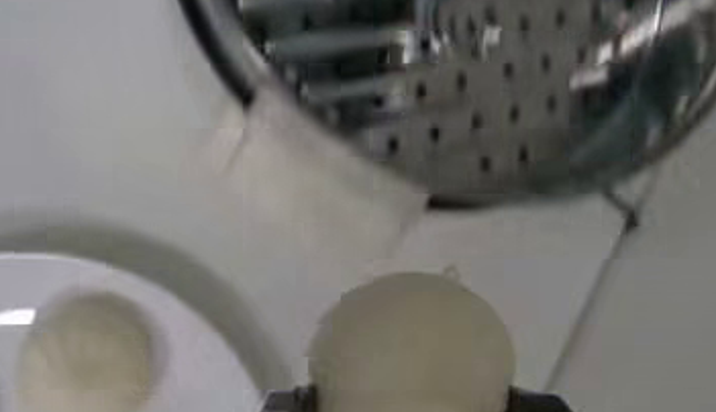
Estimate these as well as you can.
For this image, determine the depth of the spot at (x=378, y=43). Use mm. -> 350 millimetres
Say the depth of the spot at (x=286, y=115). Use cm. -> 27.8 centimetres
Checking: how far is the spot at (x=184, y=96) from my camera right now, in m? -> 0.463 metres
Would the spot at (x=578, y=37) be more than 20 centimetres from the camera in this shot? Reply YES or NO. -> YES
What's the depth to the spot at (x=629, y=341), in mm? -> 562 millimetres
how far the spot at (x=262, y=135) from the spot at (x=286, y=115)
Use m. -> 0.013 metres
